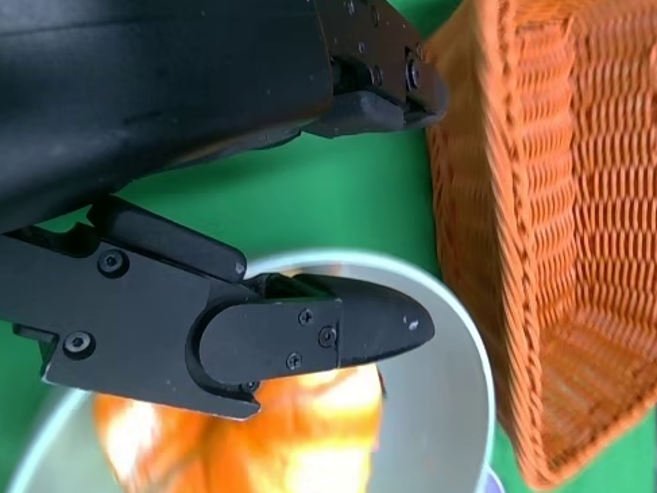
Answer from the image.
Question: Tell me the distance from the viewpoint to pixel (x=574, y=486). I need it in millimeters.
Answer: 495 millimeters

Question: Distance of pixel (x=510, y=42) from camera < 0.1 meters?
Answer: No

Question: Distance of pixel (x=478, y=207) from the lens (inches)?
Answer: 10.8 inches

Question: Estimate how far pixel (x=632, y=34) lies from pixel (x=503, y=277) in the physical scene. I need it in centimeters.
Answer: 19.5 centimeters

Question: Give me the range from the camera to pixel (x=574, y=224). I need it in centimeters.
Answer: 38.5 centimeters

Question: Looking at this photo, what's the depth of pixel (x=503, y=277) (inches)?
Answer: 10.0 inches

